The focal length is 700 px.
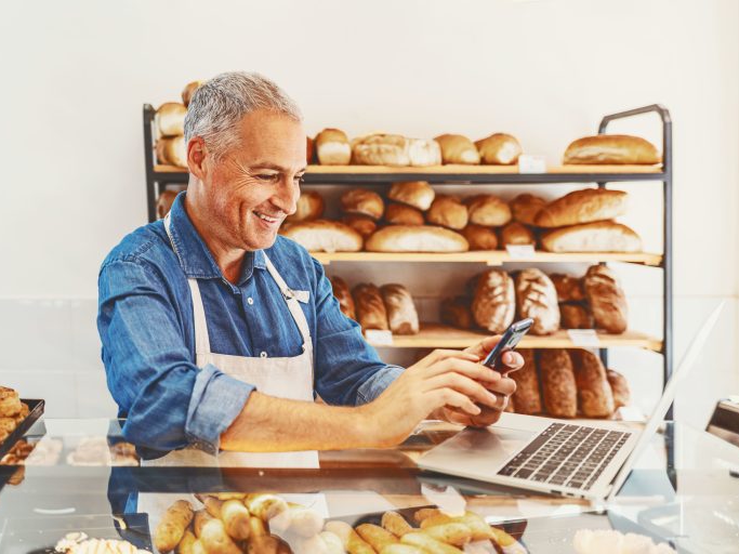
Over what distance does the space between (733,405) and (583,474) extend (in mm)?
910

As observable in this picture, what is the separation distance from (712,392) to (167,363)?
3217 mm

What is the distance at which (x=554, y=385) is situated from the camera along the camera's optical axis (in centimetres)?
314

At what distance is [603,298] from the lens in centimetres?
321

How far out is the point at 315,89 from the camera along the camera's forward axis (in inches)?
133

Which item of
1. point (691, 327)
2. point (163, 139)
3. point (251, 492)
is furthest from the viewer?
point (691, 327)

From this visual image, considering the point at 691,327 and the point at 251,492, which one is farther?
the point at 691,327

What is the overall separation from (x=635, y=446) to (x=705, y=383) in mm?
2740

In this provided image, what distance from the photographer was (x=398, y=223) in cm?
319

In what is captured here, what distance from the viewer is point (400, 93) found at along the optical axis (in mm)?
3399

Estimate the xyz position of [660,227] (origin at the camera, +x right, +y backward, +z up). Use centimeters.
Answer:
(146, -350, 25)

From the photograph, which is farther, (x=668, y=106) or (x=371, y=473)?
(x=668, y=106)

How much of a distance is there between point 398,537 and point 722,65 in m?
3.28

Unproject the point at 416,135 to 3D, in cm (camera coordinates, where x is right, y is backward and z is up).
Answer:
(23, -342, 69)

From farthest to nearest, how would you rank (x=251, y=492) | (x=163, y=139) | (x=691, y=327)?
(x=691, y=327)
(x=163, y=139)
(x=251, y=492)

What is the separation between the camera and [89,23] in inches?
131

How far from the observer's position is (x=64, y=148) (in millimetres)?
3346

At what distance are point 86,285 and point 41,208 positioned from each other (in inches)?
16.5

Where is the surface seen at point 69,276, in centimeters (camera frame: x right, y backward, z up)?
(-144, -339, 0)

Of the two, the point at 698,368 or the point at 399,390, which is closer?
the point at 399,390

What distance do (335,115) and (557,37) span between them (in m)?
1.14

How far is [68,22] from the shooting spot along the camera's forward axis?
3.32 metres

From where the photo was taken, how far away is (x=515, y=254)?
10.1 ft
